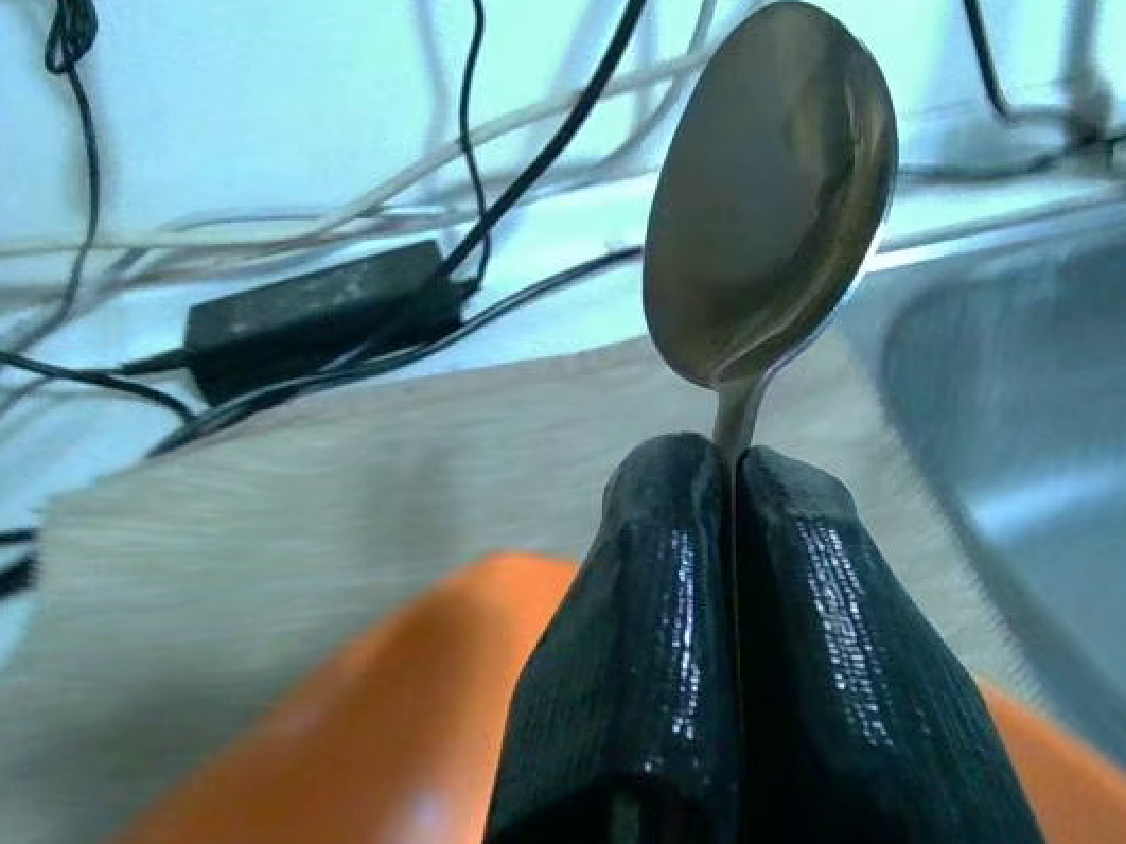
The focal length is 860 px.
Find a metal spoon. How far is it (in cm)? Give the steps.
Pixel: (772, 196)
Edge pixels: (680, 374), (849, 34)
Size in pixels = √((849 − 680)² + (374 − 34)²) = 380 px
Physical size ≈ 5.3 cm
Distance from the camera = focal length × physical size / size in pixels = 860 × 5.3 / 380 = 12.0 cm
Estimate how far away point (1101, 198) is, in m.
0.464
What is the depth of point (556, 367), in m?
0.395
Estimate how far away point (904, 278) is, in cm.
42.8
